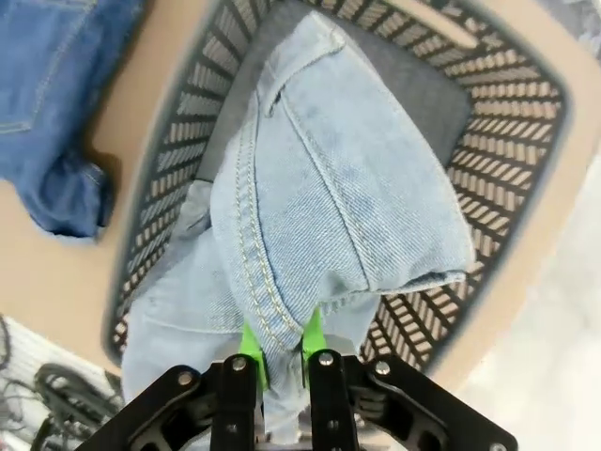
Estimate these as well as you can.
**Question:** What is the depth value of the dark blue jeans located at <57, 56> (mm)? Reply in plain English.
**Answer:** Maybe 190 mm.

